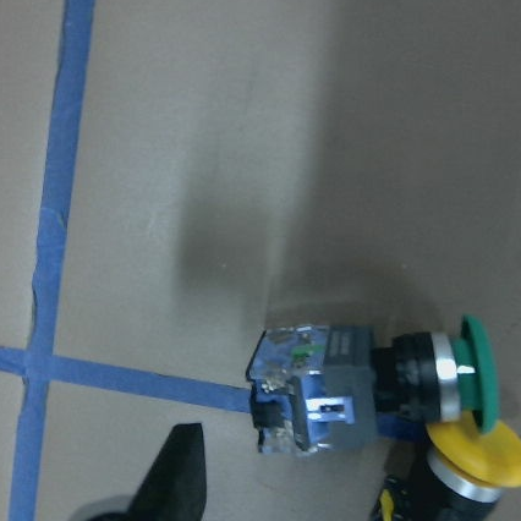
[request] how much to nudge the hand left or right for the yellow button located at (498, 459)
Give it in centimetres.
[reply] About 4.6 centimetres right.
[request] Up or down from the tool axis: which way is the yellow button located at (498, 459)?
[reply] The gripper should go down.
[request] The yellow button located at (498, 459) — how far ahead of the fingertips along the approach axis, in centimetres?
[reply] It's 3.2 centimetres.
